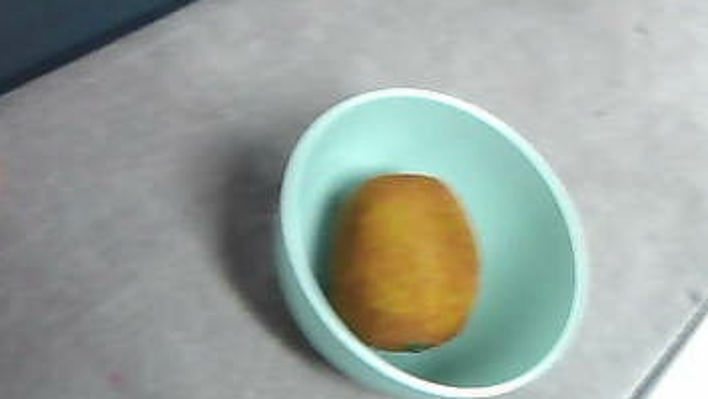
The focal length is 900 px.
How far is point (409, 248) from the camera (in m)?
0.33
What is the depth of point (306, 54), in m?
0.39
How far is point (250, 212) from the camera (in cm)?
35.1
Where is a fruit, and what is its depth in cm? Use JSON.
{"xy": [401, 262], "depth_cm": 32.6}
